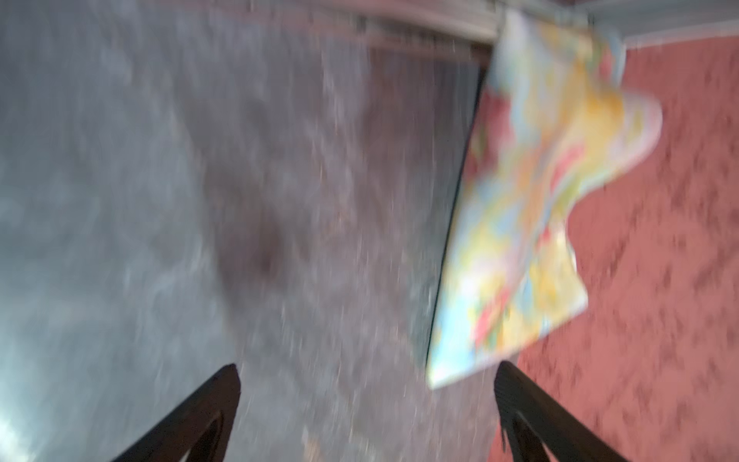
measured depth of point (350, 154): 0.126 m.
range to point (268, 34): 0.093 m.
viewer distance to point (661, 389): 0.266 m.
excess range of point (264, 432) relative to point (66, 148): 0.077 m.
